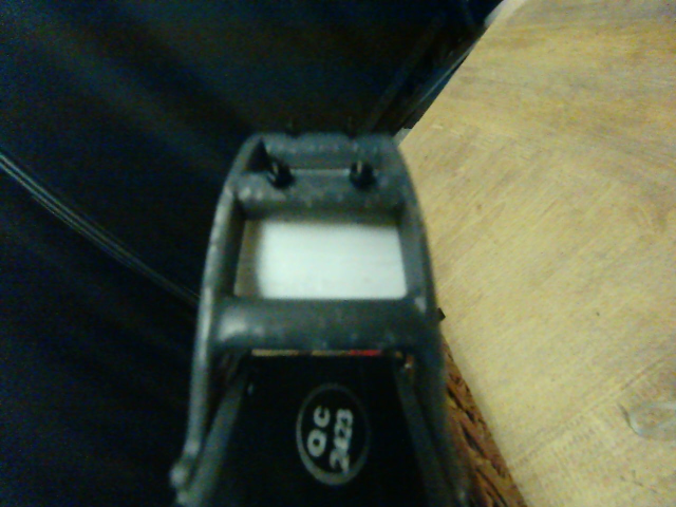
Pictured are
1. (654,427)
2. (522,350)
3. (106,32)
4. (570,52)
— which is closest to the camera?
(654,427)

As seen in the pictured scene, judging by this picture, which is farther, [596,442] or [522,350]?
[522,350]

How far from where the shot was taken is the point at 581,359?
20.0 centimetres

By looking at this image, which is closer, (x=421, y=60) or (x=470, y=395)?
(x=470, y=395)

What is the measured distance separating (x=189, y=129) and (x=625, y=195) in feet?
1.612

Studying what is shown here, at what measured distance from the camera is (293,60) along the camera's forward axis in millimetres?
462

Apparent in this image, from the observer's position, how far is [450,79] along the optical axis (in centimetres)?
47.3

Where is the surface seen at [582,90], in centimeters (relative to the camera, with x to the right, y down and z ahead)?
(25.3, -13.5, 28.0)

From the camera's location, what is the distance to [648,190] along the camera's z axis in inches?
8.10

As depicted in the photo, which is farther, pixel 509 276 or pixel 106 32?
pixel 106 32

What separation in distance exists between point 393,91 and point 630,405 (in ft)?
1.547

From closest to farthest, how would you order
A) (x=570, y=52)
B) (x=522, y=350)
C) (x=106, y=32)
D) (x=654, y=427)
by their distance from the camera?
(x=654, y=427), (x=522, y=350), (x=570, y=52), (x=106, y=32)

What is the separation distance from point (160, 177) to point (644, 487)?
1.877ft

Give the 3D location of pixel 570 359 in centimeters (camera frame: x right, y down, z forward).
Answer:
(17.4, 7.8, 20.5)

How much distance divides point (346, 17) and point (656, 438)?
0.528 meters

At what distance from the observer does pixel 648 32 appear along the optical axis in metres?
0.247

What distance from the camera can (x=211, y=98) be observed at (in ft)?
1.529

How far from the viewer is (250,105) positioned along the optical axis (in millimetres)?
477

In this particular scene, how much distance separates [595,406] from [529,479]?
0.059 m

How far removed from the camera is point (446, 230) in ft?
1.148

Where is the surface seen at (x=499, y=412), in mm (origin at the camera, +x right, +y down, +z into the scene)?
(139, 123, 228)

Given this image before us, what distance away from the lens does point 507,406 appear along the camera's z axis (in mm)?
226

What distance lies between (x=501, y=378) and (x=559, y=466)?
0.060 meters
